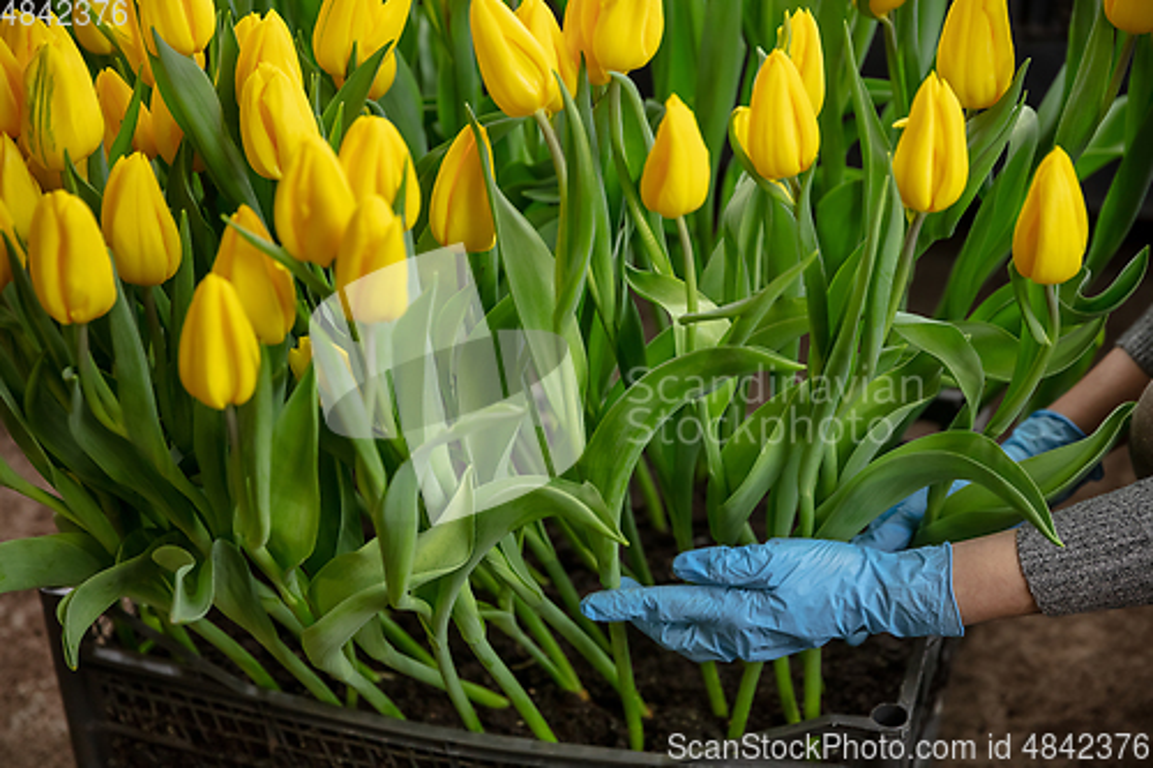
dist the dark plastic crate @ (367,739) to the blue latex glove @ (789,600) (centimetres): 27
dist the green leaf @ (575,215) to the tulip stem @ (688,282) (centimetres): 10
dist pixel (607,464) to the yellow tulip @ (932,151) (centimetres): 24
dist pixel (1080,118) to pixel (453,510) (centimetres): 43
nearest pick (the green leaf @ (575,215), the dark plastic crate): green leaf
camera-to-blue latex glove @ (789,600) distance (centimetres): 94
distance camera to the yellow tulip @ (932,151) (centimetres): 74
